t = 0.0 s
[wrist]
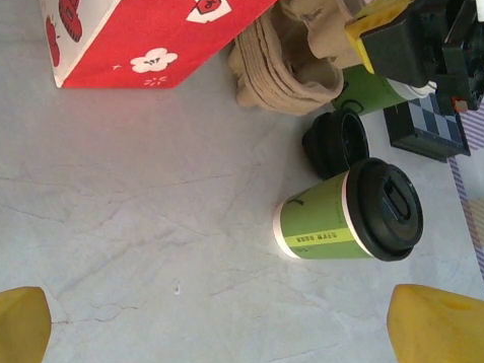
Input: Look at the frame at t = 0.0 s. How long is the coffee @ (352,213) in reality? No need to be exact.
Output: 13 cm
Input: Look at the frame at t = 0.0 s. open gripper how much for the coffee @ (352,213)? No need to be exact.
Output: 8 cm
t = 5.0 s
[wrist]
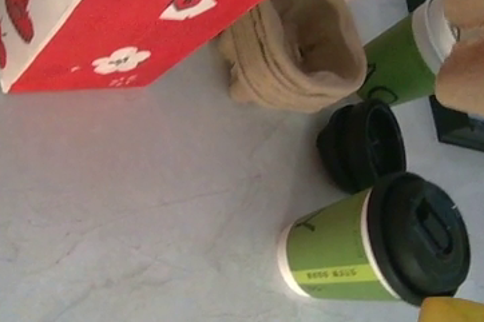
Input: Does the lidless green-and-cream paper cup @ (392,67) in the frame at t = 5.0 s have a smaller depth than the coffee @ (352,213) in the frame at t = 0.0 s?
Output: nope
